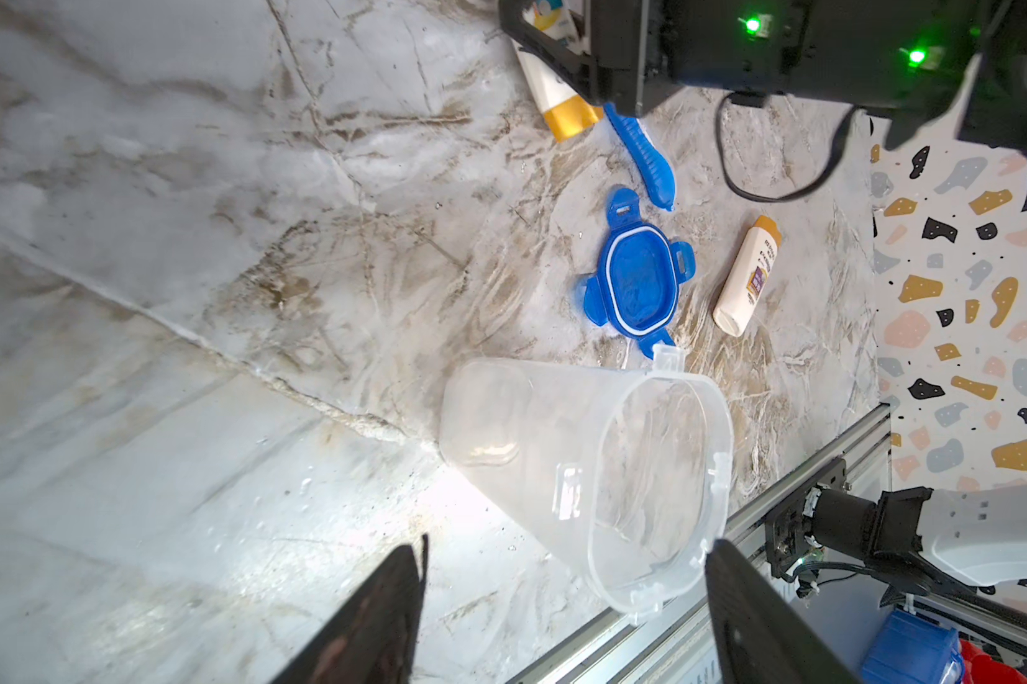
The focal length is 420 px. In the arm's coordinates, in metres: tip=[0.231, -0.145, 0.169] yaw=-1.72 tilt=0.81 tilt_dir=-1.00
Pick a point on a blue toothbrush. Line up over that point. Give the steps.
Blue toothbrush: at (650, 160)
Spot straight below the gripper: (380, 436)
Gap right in the image ≈ 0.188 m
Gap up in the image ≈ 0.175 m
Image right, in the arm's axes = (cos(yaw), sin(yaw)) = (cos(-1.72), sin(-1.72)) = (-0.149, -0.989)
Image up, in the arm's axes = (-sin(yaw), cos(yaw)) = (0.989, -0.149)
Move = gap right * image right + gap up * image up = 0.188 * (-0.149, -0.989) + 0.175 * (0.989, -0.149) = (0.145, -0.212) m
Target = tip + move = (0.231, -0.145) + (0.145, -0.212) = (0.376, -0.357) m
Distance to move = sqrt(0.145^2 + (-0.212)^2) = 0.257 m
Already lined up (within 0.02 m)? 0.257 >= 0.02, so no
